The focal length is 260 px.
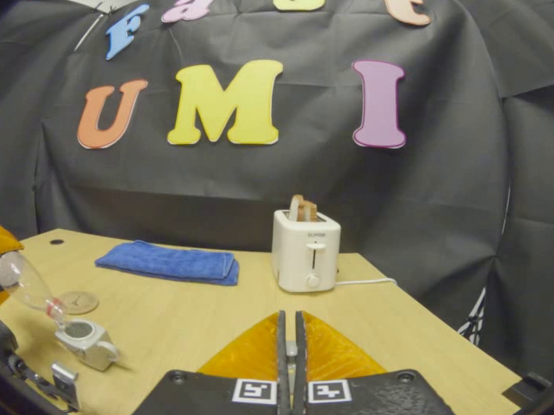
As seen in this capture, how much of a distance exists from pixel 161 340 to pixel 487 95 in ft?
3.52

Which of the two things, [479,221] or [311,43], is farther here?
[311,43]

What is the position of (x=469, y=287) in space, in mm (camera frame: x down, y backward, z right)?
(300, -592, 612)

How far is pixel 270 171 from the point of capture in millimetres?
719

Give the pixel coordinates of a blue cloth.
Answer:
(168,262)

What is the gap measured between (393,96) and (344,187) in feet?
1.15

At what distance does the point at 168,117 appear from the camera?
0.73 metres

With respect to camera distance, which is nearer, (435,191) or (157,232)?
(435,191)

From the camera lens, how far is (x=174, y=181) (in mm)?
737

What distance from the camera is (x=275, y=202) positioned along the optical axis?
729 mm

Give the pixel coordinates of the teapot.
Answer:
(85, 342)

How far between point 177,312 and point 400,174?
0.68 meters

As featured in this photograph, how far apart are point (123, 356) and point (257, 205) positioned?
0.57 meters

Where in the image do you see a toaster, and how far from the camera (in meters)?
[306, 251], 0.489 meters

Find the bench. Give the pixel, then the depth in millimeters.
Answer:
(197, 318), 383 millimeters

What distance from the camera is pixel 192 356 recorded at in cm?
27.7

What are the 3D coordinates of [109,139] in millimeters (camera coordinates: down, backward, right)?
(-277, -745, -624)

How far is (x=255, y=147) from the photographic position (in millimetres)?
720

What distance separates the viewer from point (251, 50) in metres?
0.70

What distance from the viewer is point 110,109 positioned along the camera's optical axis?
29.39 inches

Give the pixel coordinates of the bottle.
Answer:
[26, 283]

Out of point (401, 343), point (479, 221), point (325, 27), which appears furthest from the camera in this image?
point (325, 27)
